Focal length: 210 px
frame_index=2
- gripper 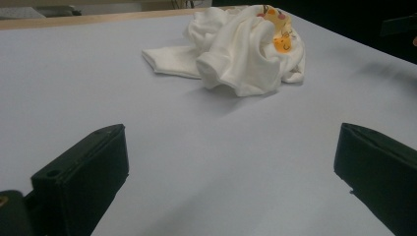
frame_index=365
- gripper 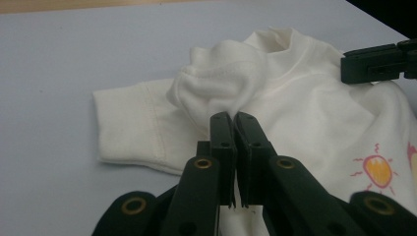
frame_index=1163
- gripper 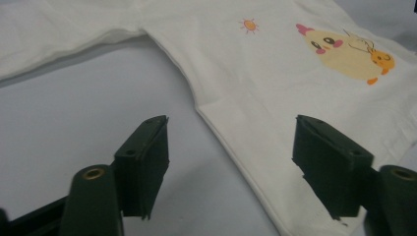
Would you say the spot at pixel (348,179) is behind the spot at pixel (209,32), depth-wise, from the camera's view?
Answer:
Nope.
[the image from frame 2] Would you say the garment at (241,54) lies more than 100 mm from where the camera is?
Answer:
Yep.
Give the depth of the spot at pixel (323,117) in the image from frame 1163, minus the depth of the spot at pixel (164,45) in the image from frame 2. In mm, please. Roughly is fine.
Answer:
-148 mm.
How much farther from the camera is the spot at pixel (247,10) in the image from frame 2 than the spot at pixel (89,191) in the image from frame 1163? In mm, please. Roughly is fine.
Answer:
212 mm.
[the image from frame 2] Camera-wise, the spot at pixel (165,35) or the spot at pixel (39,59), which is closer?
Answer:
The spot at pixel (39,59).
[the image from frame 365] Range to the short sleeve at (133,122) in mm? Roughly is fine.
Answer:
139 mm.
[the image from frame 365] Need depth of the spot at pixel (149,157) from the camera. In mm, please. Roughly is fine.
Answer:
129 mm.
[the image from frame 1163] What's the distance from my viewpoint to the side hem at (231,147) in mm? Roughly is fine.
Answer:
145 mm.
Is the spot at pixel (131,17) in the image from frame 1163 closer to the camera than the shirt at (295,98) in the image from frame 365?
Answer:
Nope.
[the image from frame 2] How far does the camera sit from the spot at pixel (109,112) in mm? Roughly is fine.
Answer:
200 mm.
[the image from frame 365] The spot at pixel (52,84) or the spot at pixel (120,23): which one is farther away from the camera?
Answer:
The spot at pixel (120,23).
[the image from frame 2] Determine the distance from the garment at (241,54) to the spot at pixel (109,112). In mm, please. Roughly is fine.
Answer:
144 mm.
